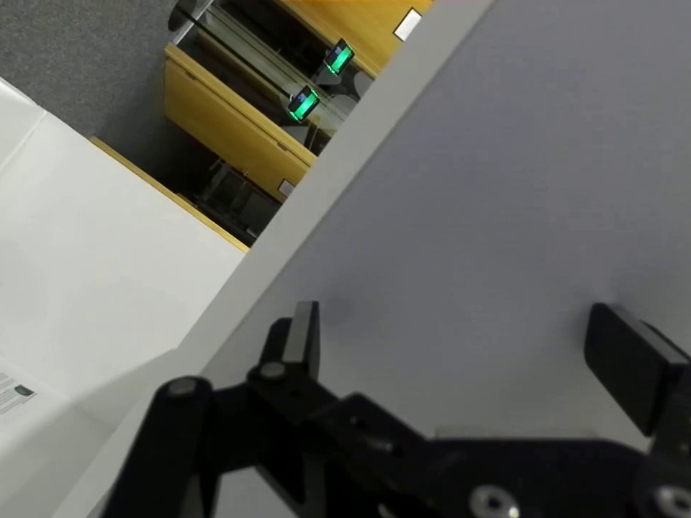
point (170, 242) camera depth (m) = 1.4
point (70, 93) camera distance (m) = 3.4
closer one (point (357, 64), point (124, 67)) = point (124, 67)
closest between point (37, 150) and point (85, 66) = point (37, 150)
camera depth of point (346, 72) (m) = 4.7
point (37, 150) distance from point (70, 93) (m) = 2.5
